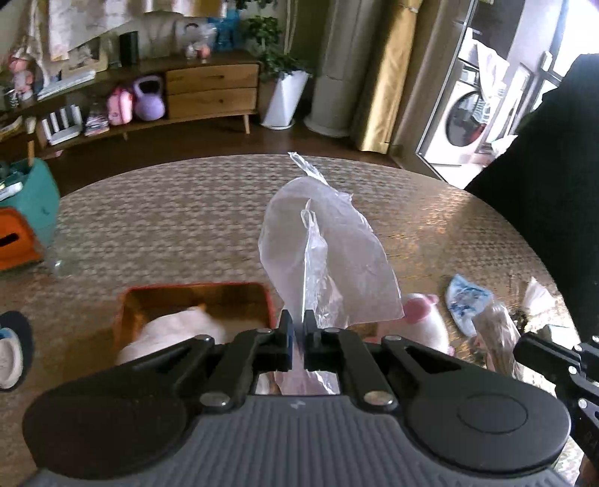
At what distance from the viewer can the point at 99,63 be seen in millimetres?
1053

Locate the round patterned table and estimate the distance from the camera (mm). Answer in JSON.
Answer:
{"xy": [169, 225], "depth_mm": 444}

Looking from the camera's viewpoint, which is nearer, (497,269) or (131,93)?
(497,269)

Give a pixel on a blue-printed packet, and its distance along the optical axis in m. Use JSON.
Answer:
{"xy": [468, 304], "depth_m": 0.415}

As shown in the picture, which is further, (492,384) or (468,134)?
(468,134)

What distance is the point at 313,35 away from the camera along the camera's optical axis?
1.329 m

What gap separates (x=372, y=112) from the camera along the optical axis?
1.436m

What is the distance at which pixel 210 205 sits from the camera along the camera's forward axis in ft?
1.600

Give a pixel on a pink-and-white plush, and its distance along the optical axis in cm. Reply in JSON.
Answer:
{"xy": [423, 322], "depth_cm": 29.5}

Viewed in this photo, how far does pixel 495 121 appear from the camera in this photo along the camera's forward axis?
67.57 inches

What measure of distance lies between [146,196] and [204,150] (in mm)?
1078

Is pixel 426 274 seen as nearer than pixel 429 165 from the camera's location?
Yes

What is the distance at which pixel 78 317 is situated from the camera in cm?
30.9

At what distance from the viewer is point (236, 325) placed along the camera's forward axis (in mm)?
348

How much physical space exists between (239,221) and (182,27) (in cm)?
153.9

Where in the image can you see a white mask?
[539, 296]

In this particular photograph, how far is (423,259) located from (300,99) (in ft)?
5.360

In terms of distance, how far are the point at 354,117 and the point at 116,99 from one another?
1.418 meters

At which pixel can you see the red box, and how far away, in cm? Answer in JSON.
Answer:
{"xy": [195, 300], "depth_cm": 33.8}

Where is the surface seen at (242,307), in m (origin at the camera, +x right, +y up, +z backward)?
(-0.072, -0.076, -0.363)

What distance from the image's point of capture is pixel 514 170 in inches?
25.71

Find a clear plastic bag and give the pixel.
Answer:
(326, 255)

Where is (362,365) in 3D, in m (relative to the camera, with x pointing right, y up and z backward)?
(0.019, -0.033, -0.074)
